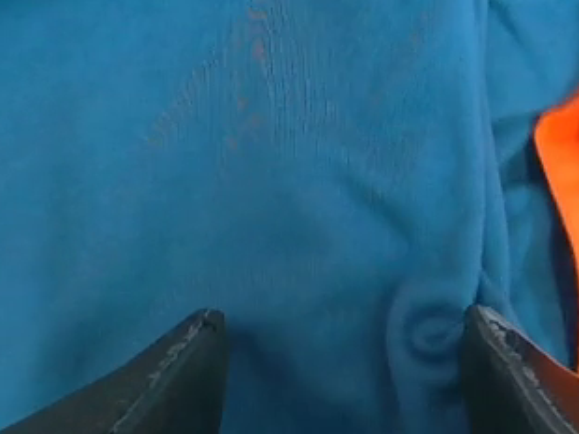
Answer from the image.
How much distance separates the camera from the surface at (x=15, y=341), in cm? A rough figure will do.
About 16 centimeters from the camera.
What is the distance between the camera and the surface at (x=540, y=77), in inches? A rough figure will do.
7 inches from the camera.
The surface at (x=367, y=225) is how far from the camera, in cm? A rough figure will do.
It's 15 centimeters away.
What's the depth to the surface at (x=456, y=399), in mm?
Looks like 136 millimeters.
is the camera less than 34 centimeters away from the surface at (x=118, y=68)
Yep.
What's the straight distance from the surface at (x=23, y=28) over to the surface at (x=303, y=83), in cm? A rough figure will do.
6 centimeters
